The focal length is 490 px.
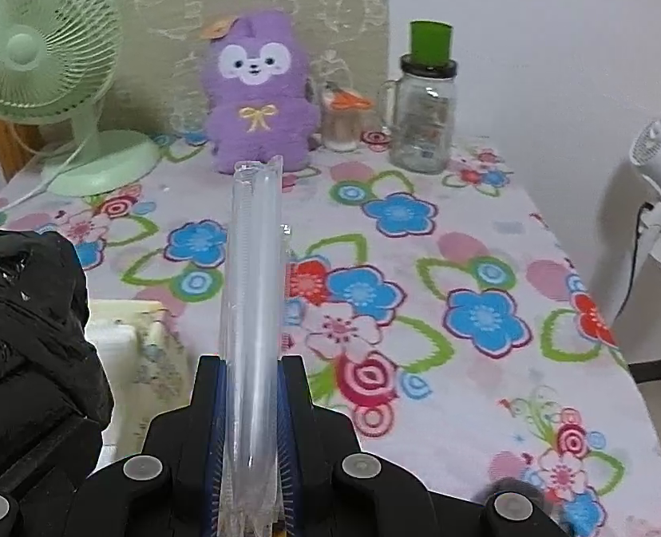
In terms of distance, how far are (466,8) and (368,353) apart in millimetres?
529

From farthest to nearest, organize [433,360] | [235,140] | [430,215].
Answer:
[235,140]
[430,215]
[433,360]

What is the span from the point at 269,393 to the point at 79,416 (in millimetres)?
51

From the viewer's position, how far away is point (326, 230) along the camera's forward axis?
0.514m

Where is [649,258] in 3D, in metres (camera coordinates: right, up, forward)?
(0.555, 0.011, 0.719)

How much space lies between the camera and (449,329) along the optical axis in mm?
406

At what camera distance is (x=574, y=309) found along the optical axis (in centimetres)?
43.0

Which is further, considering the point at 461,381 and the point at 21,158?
the point at 21,158

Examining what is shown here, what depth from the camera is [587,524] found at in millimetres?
265

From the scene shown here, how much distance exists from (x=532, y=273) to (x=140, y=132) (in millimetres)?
599

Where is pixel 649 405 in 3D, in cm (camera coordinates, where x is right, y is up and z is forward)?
(94.9, -39.9, 117.9)

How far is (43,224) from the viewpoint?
0.512 metres

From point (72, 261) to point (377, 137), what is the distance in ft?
2.007

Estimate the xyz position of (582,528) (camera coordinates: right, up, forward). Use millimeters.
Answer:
(174, -170, 263)

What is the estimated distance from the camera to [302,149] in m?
0.609

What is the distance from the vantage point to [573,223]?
85.9 cm

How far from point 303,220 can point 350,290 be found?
12.1 centimetres

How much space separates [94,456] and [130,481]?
5.4cm

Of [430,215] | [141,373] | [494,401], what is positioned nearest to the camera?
[141,373]

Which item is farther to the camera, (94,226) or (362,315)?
(94,226)

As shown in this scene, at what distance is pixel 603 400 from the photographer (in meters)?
0.345

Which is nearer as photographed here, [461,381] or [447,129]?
[461,381]

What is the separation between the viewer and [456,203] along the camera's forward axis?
0.568m
